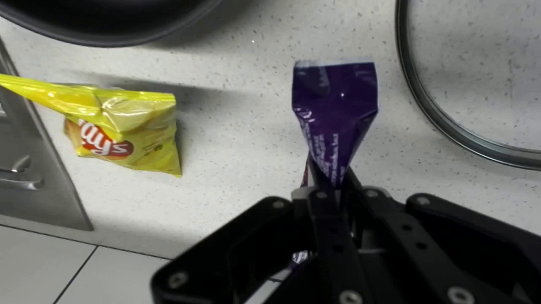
If something struck the black frying pan at <106, 23> on its right as seen in the photo, would the black frying pan at <106, 23> move toward the middle or the edge of the frame? the edge
Does hugging the right side of the frame give less or more clearance from the black frying pan at <106, 23> than hugging the left side? more
With 12 o'clock as straight ahead, which is closer to the direction of the chip bag at <119, 123> for a viewer in front of the camera looking back at it: 9 o'clock or 3 o'clock? 3 o'clock
